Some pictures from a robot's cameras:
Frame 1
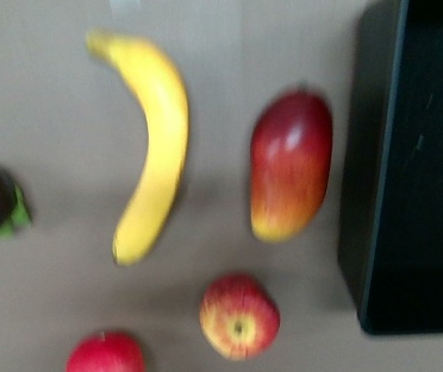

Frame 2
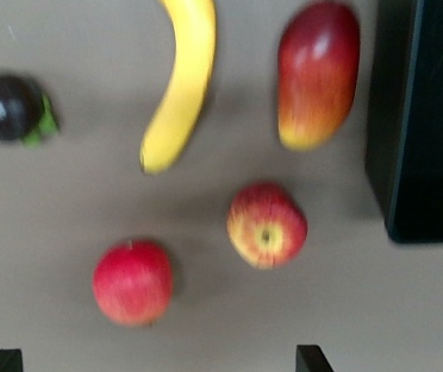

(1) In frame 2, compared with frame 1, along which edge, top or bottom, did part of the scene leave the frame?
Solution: top
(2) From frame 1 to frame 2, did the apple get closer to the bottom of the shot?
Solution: no
